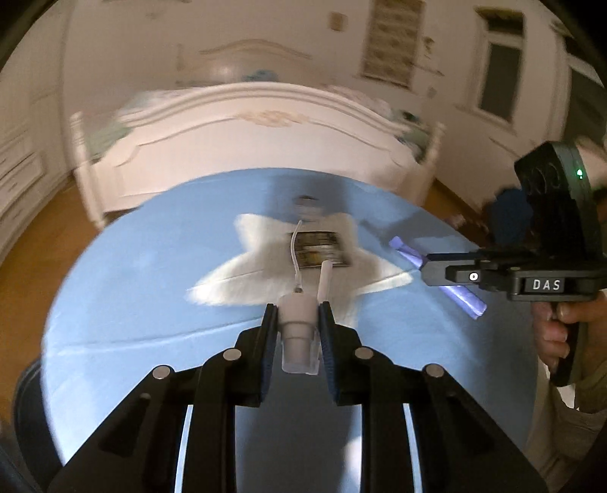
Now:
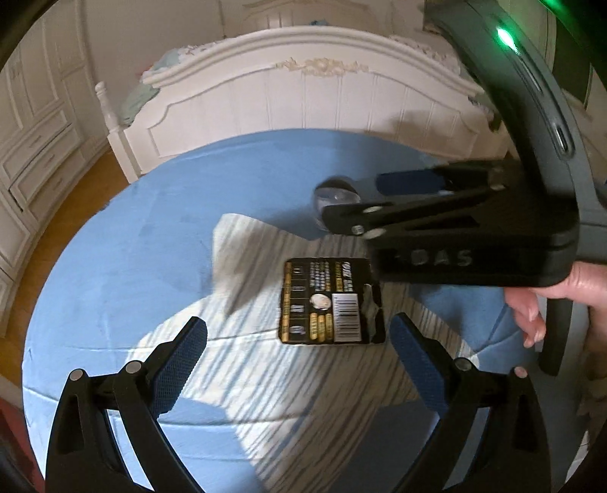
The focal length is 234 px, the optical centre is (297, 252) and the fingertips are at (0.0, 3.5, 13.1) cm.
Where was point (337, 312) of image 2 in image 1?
[321, 253]
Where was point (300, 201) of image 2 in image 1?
[285, 207]
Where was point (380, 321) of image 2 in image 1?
[346, 257]
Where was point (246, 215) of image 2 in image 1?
[254, 214]
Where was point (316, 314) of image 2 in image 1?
[309, 253]
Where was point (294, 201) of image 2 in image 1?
[281, 207]
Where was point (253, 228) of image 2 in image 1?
[262, 220]
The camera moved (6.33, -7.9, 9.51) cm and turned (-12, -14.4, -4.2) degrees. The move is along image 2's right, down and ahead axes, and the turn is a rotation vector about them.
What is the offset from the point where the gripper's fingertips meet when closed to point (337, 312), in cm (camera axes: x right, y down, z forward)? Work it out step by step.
Same point in image 1: (321, 253)
Lens distortion: small
Corrected for the turn = (321, 253) rotated by (12, 14.4, 4.2) degrees = (386, 206)
Disparity in y = 206 - 312 = -106 px
Pixels from centre = 206 - 252 = -46 px
Depth = (focal length × move down - pixels from centre × move ahead) / disparity = (234 × (-7.9) - (-46) × 9.51) / (-106) = (-1848.6 - (-437.46)) / (-106) = -1411.14 / (-106) = 13.3 cm
Right of the camera ≈ 2.3 cm
Down from the camera ≈ 3.6 cm
Offset = (right, down, depth) - fingertips = (2.3, 3.6, 13.3) - (0.0, 3.5, 13.1) = (2.3, 0.1, 0.2) cm
Would the fingertips close on that exact spot? maybe
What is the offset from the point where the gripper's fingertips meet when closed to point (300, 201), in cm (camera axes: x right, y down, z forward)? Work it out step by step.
Same point in image 1: (285, 207)
Lens distortion: small
Corrected for the turn = (285, 207) rotated by (12, 14.4, 4.2) degrees = (351, 153)
Disparity in x = 351 - 300 = 51 px
Pixels from centre = 351 - 297 = 54 px
Depth = (focal length × move right - pixels from centre × move ahead) / disparity = (234 × 6.33 - 54 × 9.51) / 51 = (1481.22 - 513.54) / 51 = 967.68 / 51 = 19.0 cm
Right of the camera = (x - centre x) × depth / focal length = (300 - 297) × 19.0 / 234 = 0.2 cm
Down from the camera = (y - centre y) × depth / focal length = (201 - 252) × 19.0 / 234 = -4.1 cm
Offset = (right, down, depth) - fingertips = (0.2, -4.1, 19.0) - (0.0, 3.5, 13.1) = (0.2, -7.6, 5.9) cm
Would the fingertips close on that exact spot? no
